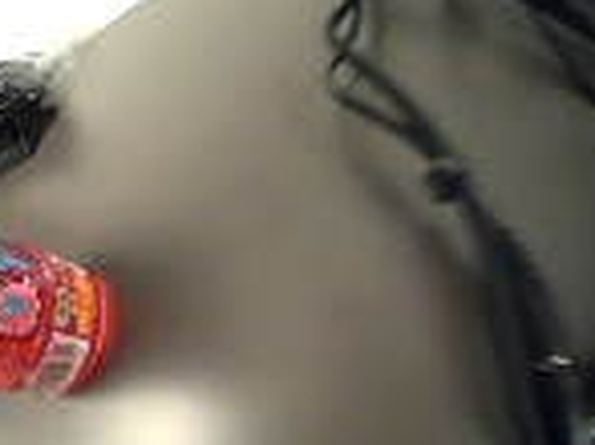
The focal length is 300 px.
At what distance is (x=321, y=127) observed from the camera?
0.407ft

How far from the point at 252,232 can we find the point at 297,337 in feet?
0.134

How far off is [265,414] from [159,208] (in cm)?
9.9

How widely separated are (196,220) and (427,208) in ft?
0.277

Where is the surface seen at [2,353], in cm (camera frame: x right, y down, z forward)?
(-9.7, 4.1, 6.3)

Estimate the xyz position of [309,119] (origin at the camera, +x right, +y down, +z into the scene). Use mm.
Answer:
(6, -42, 128)

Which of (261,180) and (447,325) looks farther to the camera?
(261,180)

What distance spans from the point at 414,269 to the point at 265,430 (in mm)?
65

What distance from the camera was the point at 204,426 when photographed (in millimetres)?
82

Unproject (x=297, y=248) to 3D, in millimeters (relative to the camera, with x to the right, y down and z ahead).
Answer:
(0, 8, 103)

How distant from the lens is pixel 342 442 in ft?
0.243

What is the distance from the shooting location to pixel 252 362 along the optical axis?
3.49 inches

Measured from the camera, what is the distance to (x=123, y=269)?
122 millimetres

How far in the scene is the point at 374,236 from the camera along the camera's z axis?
10.0 centimetres

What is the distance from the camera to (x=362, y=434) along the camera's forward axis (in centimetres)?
7.4

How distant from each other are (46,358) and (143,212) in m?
0.081

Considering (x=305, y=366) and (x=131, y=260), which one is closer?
(x=305, y=366)

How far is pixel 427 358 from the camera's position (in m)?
0.080

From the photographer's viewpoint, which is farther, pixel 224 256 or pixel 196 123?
pixel 196 123

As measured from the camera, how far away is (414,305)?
8.7cm
